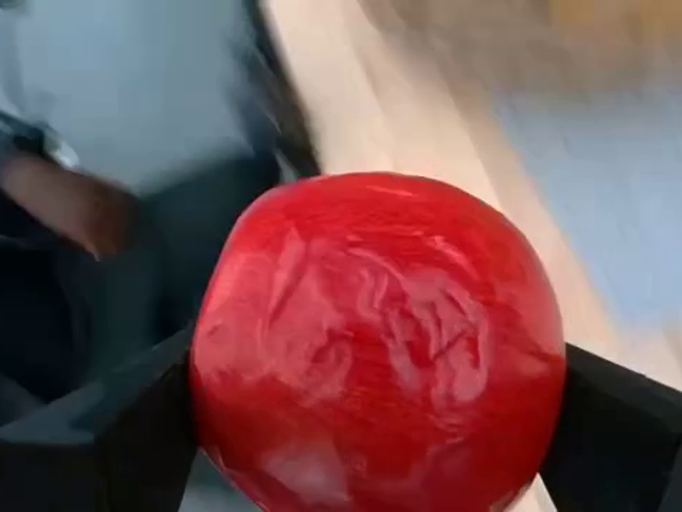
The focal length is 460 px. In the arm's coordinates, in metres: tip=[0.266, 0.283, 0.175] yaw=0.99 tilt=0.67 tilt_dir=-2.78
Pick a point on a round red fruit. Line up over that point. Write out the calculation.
Round red fruit: at (380, 334)
Going straight down, the gripper lands at: (364, 336)
Error right in the picture ~ 0.019 m
Error up in the picture ~ 0.006 m
Picture right, in the arm's axes = (cos(yaw), sin(yaw)) = (cos(0.99), sin(0.99)) = (0.549, 0.836)
Picture up, in the arm's axes = (-sin(yaw), cos(yaw)) = (-0.836, 0.549)
Move = error right * picture right + error up * picture up = 0.019 * (0.549, 0.836) + 0.006 * (-0.836, 0.549) = (0.005, 0.019) m
New position = tip + move = (0.266, 0.283) + (0.005, 0.019) = (0.271, 0.302) m
Distance to move = sqrt(0.005**2 + 0.019**2) = 0.01965 m
Lined up before moving (within 0.02 m)? 0.01965 < 0.02, so yes
